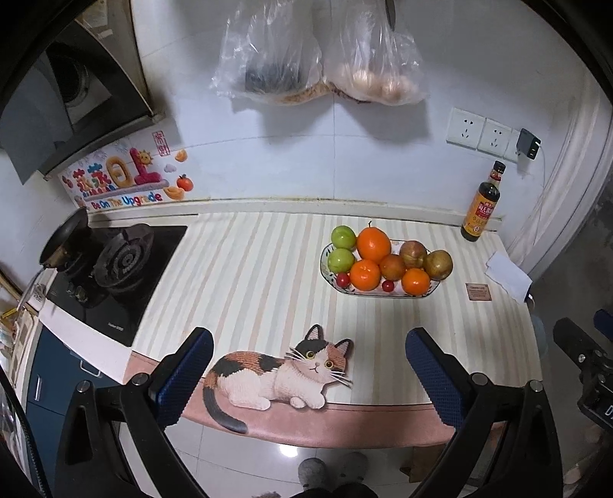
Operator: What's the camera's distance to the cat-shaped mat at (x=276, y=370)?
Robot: 398mm.
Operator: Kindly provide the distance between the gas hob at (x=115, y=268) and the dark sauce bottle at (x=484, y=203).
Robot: 1052mm.
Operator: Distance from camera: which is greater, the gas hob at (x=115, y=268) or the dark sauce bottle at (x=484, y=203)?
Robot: The gas hob.
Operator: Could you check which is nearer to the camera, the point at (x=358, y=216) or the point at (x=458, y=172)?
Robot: The point at (x=458, y=172).
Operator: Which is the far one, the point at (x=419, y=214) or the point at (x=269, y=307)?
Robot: The point at (x=419, y=214).
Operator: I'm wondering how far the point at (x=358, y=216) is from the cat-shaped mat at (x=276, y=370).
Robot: 449mm.
